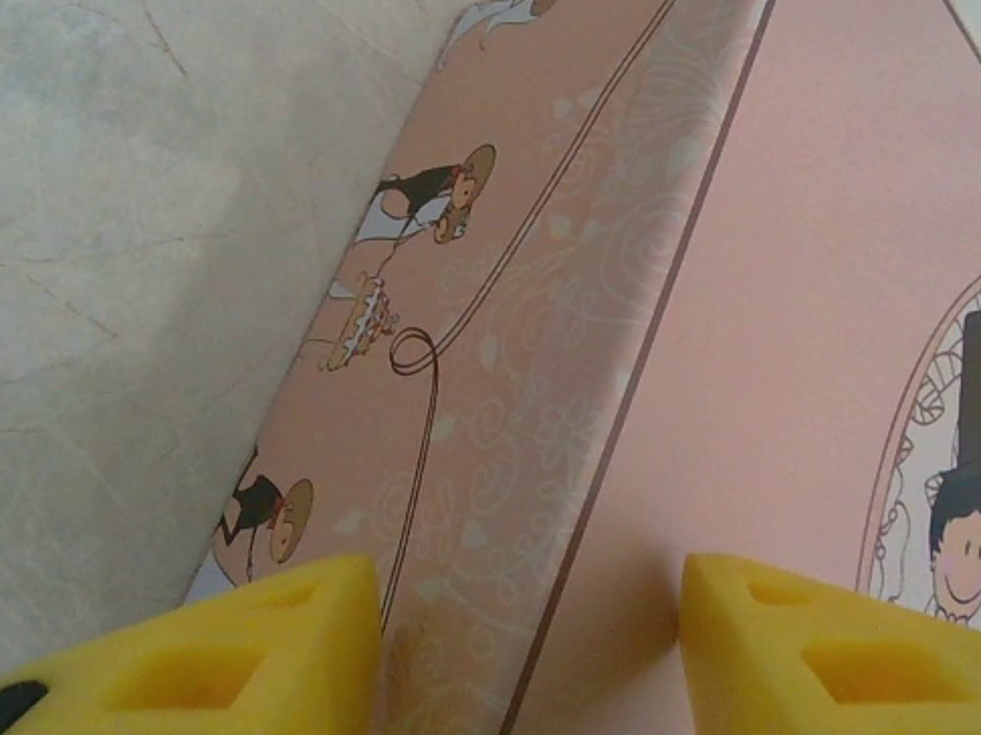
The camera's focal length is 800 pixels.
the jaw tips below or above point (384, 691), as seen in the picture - above
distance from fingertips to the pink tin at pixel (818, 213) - 2.5in
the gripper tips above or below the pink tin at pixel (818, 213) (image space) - below
